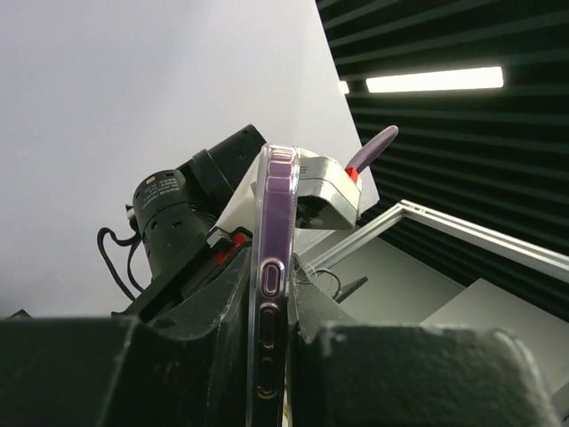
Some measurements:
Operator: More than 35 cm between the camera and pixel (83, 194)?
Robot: yes
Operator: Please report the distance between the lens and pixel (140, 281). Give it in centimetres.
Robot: 78.0 cm
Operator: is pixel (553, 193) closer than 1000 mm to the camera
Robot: no
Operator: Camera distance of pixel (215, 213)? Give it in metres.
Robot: 0.247 m
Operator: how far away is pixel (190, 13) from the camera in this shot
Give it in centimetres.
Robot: 72.3 cm
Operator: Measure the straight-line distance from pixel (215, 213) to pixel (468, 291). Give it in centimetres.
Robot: 324.3 cm
